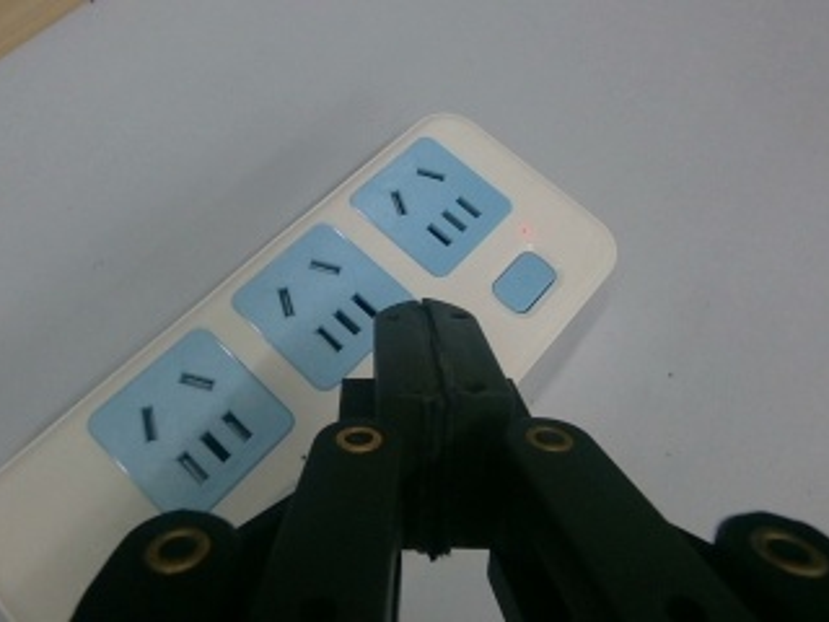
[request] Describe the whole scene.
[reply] A white power strip with light blue socket panels and a light blue button lies diagonally on a plain pale grey surface. A dark robot gripper with brass-coloured rings at its joints reaches in from the bottom, its closed fingers covering part of the strip from view. A bit of something wood-coloured shows in the top left corner.
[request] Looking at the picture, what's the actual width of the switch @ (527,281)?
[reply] 0.5 inches
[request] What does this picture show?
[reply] It shows a dark gripper in front of a white and light blue power strip lying on a pale grey surface.
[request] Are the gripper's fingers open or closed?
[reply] Closed together
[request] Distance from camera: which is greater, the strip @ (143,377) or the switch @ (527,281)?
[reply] The switch
